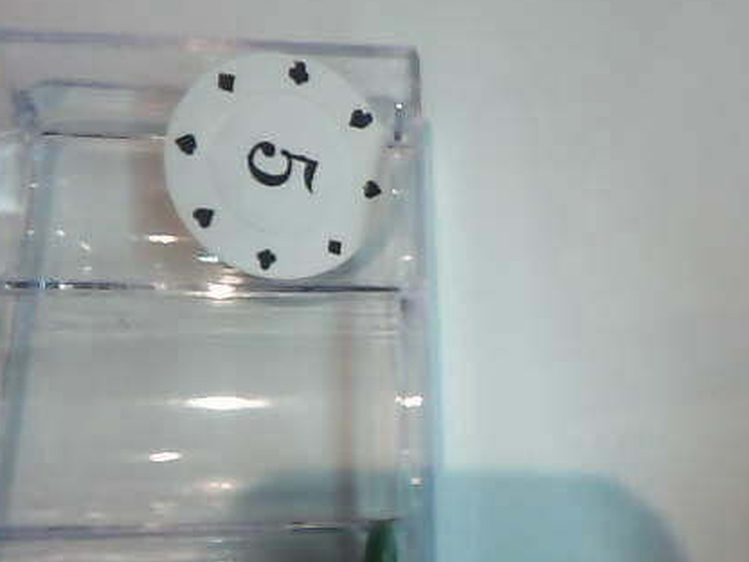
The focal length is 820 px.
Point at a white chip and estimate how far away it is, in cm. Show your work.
Location: (276, 145)
Edges: (274, 54), (274, 278)
Apparent size = 278 − 54 = 224 px
Actual size ≈ 3.9 cm
Depth = focal length × actual size / apparent size = 820 × 3.9 / 224 = 14.3 cm
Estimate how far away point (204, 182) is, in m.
0.143
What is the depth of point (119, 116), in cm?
16.6
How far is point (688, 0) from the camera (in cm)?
19.4
